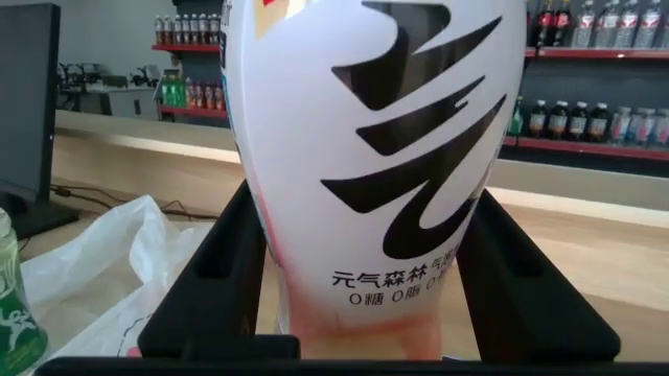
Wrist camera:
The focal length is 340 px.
Operator: Could you estimate how far the surface at [630, 101] is from the camera, in centimeters?
Robot: 160.2 centimetres, roughly.
Operator: the surface at [179, 263] further from lens than the surface at [217, 291]
Reply YES or NO.
Robot: YES
Operator: How far is it from the surface at [179, 263] over to the surface at [614, 143], in centimeters?
Robot: About 182.9 centimetres, straight-line.
Operator: Need depth of the surface at [160, 164] from the camera. Answer in centimeters.
Robot: About 61.3 centimetres from the camera.
